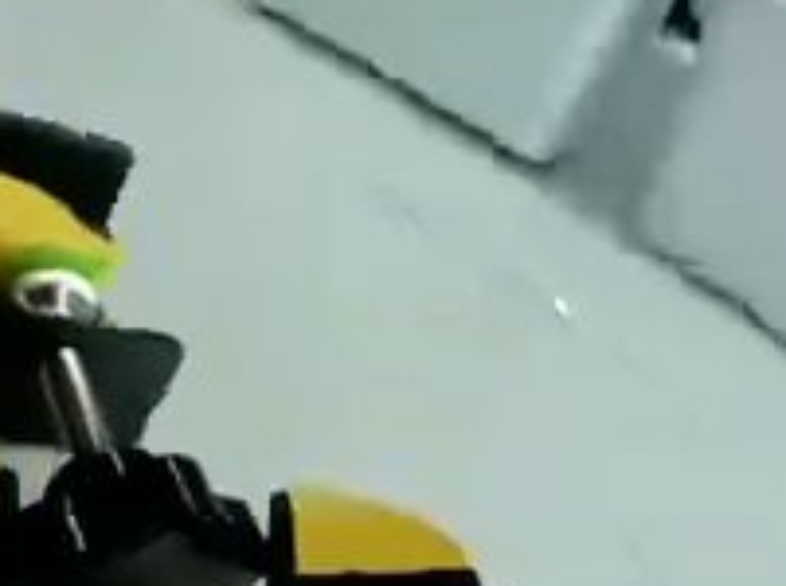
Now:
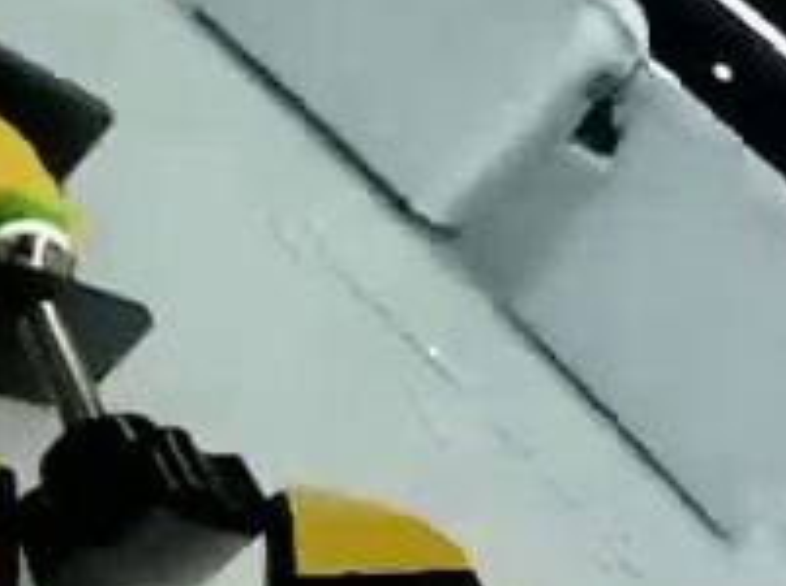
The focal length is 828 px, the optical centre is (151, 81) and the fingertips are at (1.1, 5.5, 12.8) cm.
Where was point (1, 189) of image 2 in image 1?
[26, 245]
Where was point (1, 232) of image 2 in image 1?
[26, 286]
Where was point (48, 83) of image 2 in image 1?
[56, 136]
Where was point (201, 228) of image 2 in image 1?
[290, 227]
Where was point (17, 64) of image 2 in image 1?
[19, 125]
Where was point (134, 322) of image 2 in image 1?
[167, 354]
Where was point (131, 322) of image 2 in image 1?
[163, 354]
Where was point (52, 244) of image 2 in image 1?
[73, 290]
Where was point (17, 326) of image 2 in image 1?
[38, 376]
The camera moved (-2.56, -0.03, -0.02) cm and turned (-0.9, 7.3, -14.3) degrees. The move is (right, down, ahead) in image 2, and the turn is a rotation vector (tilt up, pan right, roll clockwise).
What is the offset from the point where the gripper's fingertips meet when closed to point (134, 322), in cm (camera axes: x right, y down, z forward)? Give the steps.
Same point in image 1: (167, 354)
Lens distortion: small
Without the rotation = (167, 354) rotated by (0.9, -7.3, 14.3) degrees = (-5, 325)
Parallax in x = -5 - 134 = -139 px
Pixels from centre = -5 - 151 = -156 px
Depth = (focal length · move right - pixels from centre · move ahead) / parallax = (828 · (-2.56) - (-156) · (-0.02)) / (-139) = (-2119.68 - 3.12) / (-139) = -2122.8 / (-139) = 15.3 cm
Right of the camera = (x - centre x) · depth / focal length = (134 - 151) · 15.3 / 828 = -0.3 cm
Down from the camera = (y - centre y) · depth / focal length = (322 - 81) · 15.3 / 828 = 4.5 cm
Offset = (right, down, depth) - fingertips = (-0.3, 4.5, 15.3) - (1.1, 5.5, 12.8) = (-1.4, -1.0, 2.5) cm
Is that point where the fingertips would close? no
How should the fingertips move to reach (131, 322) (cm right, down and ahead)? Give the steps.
Same point in image 1: (163, 354)
Lens distortion: small
Without the rotation = (163, 354) rotated by (0.9, -7.3, 14.3) degrees = (-9, 324)
Parallax in x = -9 - 131 = -140 px
Pixels from centre = -9 - 151 = -160 px
Depth = (focal length · move right - pixels from centre · move ahead) / parallax = (828 · (-2.56) - (-160) · (-0.02)) / (-140) = (-2119.68 - 3.2) / (-140) = -2122.88 / (-140) = 15.2 cm
Right of the camera = (x - centre x) · depth / focal length = (131 - 151) · 15.2 / 828 = -0.4 cm
Down from the camera = (y - centre y) · depth / focal length = (322 - 81) · 15.2 / 828 = 4.4 cm
Offset = (right, down, depth) - fingertips = (-0.4, 4.4, 15.2) - (1.1, 5.5, 12.8) = (-1.5, -1.1, 2.4) cm
Is that point where the fingertips would close? no
